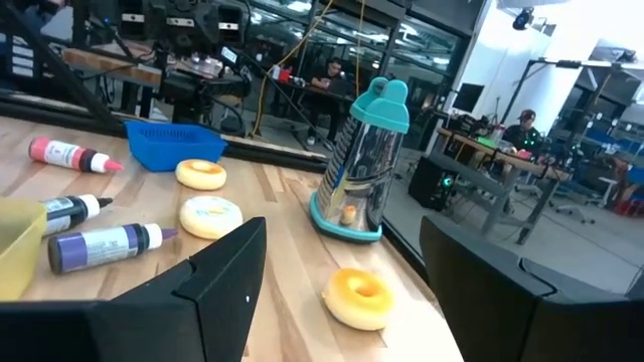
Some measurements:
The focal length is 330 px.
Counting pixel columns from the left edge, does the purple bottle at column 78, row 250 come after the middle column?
No

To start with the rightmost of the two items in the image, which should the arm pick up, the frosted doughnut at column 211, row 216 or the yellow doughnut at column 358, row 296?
The yellow doughnut

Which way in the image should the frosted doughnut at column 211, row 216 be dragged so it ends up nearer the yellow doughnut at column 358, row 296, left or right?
Right

